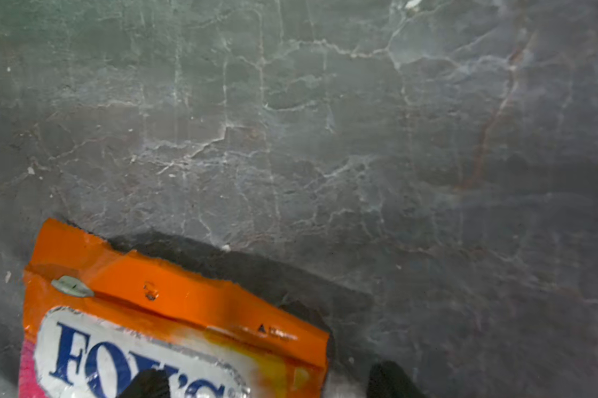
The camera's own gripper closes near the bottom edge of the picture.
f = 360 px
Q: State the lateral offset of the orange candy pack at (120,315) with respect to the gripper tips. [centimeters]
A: 5.1 to the left
